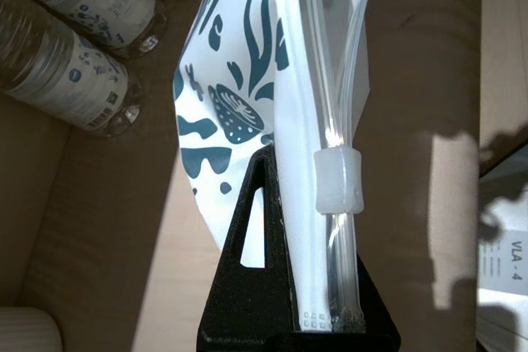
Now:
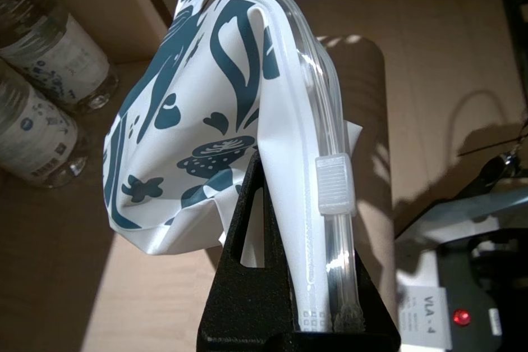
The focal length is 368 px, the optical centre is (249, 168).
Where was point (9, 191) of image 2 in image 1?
[74, 140]
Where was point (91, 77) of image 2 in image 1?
[137, 18]
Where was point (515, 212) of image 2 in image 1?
out of view
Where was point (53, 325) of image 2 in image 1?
[119, 269]
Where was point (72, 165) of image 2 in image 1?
[127, 113]
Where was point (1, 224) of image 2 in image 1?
[70, 172]
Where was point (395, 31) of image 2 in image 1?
out of view
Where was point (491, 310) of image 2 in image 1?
out of view
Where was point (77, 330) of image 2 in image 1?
[140, 276]
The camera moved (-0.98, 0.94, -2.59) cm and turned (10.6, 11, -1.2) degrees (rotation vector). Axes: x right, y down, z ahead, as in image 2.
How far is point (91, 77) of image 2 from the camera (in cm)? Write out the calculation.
In image 1: (137, 18)
Lens distortion: small
Corrected for the turn = (137, 18) rotated by (-10.6, -11, 1.2) degrees = (66, 81)
Disparity in x = 66 - 91 = -25 px
Pixels from centre = 66 - 249 = -183 px
Depth = (focal length · move right - pixels from centre · move ahead) / disparity = (368 · (-0.98) - (-183) · (-2.59)) / (-25) = (-360.64 - 473.97) / (-25) = -834.61 / (-25) = 33.4 cm
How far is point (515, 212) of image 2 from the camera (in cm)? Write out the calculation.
In image 1: out of view, so can't triangulate
Depth by eye ≈ 66.5 cm
